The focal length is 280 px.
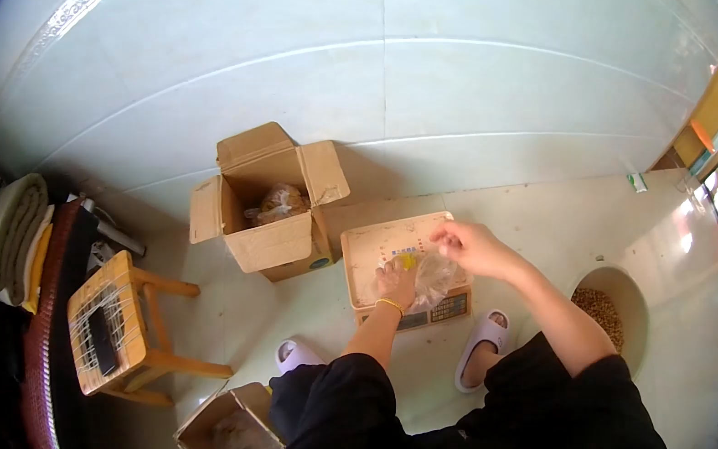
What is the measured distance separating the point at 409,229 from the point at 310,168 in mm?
332

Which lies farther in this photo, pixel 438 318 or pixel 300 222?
pixel 438 318

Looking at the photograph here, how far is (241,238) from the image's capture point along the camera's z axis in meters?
0.599

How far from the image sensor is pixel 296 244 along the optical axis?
600mm

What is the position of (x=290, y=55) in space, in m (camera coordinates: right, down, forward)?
(-0.139, -0.332, 0.474)

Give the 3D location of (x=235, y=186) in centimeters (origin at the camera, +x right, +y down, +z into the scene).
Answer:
(-37.8, -11.3, 79.6)

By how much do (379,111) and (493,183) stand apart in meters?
0.566

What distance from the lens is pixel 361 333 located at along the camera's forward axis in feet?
1.328

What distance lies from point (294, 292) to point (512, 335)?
0.683 m

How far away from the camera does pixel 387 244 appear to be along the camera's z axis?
30.71 inches

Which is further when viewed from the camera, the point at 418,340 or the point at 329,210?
the point at 329,210

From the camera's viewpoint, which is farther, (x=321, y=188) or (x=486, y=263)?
(x=321, y=188)

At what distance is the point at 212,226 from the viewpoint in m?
0.605

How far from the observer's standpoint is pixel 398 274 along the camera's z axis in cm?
57.8

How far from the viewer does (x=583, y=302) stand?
570mm

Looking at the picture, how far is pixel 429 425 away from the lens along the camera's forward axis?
0.610 m

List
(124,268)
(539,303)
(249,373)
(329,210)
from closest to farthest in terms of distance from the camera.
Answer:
(539,303)
(124,268)
(249,373)
(329,210)

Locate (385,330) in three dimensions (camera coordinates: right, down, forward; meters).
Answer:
(0.040, 0.167, 0.420)

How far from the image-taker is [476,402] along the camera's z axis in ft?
2.143

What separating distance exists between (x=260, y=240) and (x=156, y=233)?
75.0 cm

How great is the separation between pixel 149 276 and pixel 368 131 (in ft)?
2.438

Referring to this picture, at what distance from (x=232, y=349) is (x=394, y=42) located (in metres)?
0.940

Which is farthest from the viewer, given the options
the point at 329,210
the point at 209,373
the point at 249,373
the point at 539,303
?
the point at 329,210
